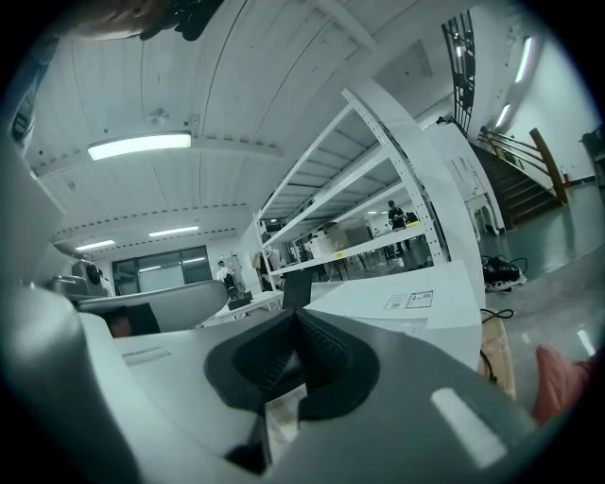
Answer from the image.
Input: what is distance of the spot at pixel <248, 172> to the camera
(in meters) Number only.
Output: 2.41
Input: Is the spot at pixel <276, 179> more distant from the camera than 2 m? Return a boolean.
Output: true
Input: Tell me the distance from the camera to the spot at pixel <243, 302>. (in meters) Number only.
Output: 1.43
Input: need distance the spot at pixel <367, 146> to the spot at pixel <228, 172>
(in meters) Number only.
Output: 2.21
